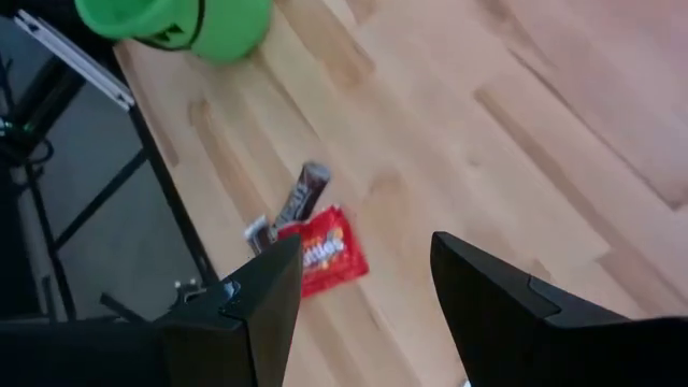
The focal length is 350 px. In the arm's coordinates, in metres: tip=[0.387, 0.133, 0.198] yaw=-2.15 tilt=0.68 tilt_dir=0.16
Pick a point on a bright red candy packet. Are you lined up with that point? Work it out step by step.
Bright red candy packet: at (335, 264)
Where the gripper would land if it went straight down: (474, 243)
Gap right in the picture: about -0.118 m
Gap up in the picture: about -0.020 m
Picture right, in the arm's axes = (cos(yaw), sin(yaw)) = (cos(-2.15), sin(-2.15)) = (-0.547, -0.837)
Picture up, in the arm's axes = (-sin(yaw), cos(yaw)) = (0.837, -0.547)
Move = gap right * picture right + gap up * picture up = -0.118 * (-0.547, -0.837) + (-0.020) * (0.837, -0.547) = (0.048, 0.110) m
Goal = tip + move = (0.387, 0.133) + (0.048, 0.110) = (0.435, 0.243) m
Distance to move = sqrt(0.048^2 + 0.110^2) = 0.120 m
Lined up (within 0.02 m)? 0.120 >= 0.02, so no
